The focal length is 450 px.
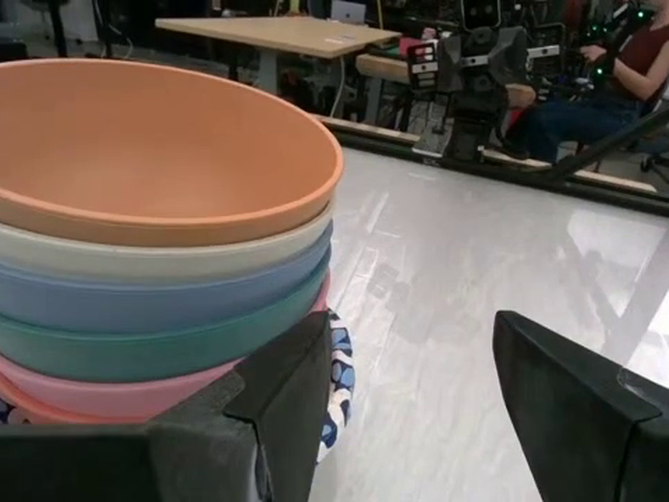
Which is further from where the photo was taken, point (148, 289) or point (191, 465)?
point (148, 289)

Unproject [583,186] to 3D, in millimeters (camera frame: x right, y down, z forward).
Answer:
(414, -108, 719)

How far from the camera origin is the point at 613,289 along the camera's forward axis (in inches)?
18.44

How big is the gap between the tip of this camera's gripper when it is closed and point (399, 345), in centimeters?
25.9

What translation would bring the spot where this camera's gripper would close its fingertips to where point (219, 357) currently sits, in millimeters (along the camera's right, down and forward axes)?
(-59, 18, 55)

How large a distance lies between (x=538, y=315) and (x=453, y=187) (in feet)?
1.086

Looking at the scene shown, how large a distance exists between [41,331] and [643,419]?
6.20 inches

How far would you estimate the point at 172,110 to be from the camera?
25.2cm

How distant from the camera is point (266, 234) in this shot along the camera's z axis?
158 millimetres

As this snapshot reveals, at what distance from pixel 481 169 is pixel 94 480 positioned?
766mm

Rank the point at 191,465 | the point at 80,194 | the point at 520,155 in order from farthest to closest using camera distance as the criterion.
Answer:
the point at 520,155, the point at 80,194, the point at 191,465

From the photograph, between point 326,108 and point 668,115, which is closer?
point 668,115

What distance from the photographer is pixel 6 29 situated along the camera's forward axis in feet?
10.342

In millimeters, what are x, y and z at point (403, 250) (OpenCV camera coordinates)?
(77, -1, 500)

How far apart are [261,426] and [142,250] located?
0.092m

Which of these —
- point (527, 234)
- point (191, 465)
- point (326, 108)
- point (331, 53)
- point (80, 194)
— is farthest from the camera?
point (326, 108)

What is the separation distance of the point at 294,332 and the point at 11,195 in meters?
0.093

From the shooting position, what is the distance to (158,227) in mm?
136

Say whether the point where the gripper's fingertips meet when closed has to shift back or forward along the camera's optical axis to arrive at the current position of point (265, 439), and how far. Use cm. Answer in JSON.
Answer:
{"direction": "back", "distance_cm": 4.6}

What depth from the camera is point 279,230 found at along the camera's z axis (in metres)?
0.161

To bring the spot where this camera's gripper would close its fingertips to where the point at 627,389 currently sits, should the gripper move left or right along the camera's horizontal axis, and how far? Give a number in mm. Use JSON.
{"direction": "right", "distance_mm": 24}

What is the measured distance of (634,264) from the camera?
0.526m

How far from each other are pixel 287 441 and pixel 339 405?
0.139 m

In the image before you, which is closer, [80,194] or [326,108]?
[80,194]

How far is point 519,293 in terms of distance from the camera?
0.441 meters

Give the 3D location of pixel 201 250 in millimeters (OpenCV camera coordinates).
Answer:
(-41, 0, 144)

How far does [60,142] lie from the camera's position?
0.216 metres
